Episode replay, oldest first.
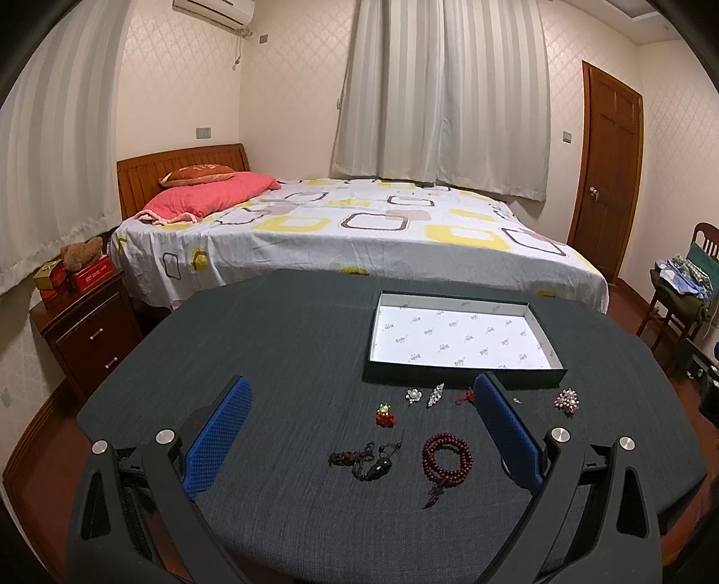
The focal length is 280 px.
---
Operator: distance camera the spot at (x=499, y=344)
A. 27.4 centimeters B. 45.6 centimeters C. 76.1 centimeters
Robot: B. 45.6 centimeters
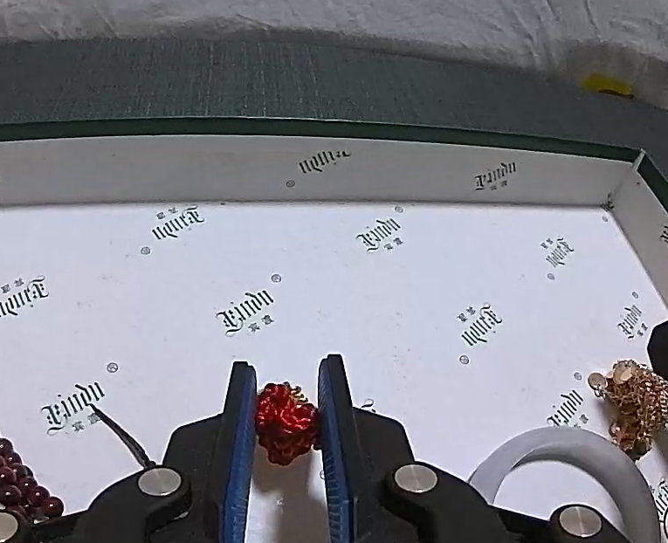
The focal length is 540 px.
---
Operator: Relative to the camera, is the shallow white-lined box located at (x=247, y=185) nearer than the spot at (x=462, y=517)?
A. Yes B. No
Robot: B. No
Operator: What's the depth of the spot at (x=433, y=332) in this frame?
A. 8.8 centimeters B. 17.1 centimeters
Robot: B. 17.1 centimeters
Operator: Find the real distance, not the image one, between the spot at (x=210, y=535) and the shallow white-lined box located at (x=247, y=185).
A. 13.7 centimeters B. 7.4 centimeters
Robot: A. 13.7 centimeters
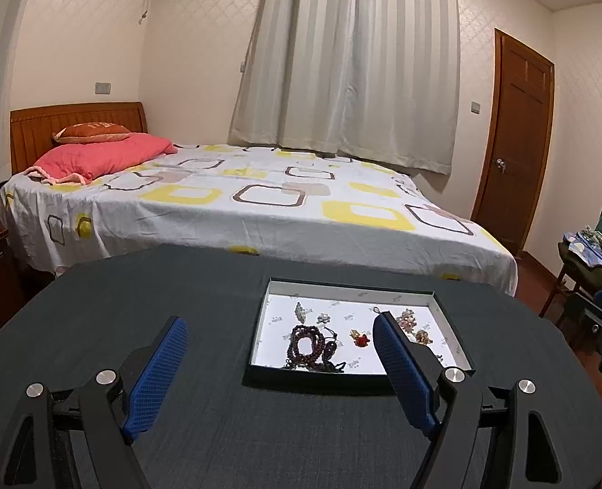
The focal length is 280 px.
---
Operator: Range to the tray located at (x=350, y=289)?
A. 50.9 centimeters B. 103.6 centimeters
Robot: A. 50.9 centimeters
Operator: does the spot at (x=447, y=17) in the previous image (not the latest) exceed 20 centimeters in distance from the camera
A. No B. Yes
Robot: B. Yes
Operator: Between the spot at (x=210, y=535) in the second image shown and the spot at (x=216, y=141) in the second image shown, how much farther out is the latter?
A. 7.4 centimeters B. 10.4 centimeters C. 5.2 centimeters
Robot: B. 10.4 centimeters
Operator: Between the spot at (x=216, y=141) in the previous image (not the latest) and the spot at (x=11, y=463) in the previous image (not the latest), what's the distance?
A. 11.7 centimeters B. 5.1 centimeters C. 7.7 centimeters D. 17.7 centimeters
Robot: A. 11.7 centimeters
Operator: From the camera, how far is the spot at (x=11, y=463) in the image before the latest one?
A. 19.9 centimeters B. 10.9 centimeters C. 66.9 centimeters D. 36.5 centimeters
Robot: B. 10.9 centimeters
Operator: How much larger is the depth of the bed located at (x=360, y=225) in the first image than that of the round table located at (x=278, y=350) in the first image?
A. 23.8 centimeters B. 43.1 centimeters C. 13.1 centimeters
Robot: B. 43.1 centimeters
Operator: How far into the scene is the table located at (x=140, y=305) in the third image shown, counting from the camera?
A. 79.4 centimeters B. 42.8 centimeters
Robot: B. 42.8 centimeters
